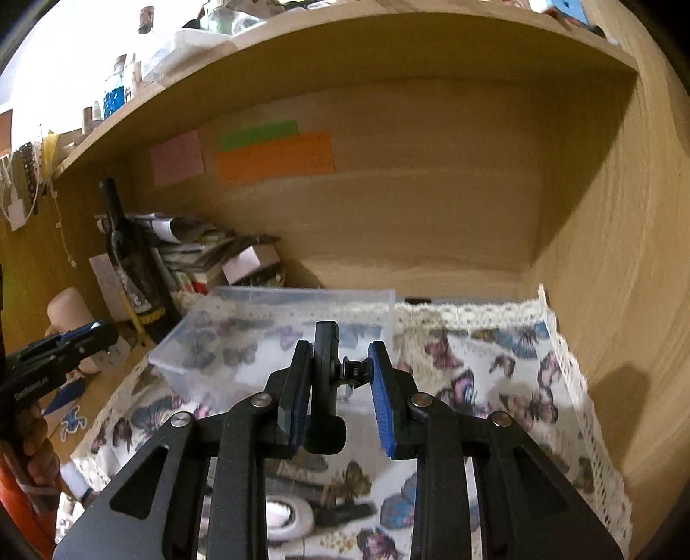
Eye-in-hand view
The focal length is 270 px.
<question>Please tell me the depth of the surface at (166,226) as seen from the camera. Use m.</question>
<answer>0.334 metres.</answer>
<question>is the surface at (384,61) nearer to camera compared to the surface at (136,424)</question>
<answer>Yep.</answer>
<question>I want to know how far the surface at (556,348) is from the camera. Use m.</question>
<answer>0.240 metres.</answer>
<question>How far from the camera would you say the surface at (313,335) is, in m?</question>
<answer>0.363 metres.</answer>
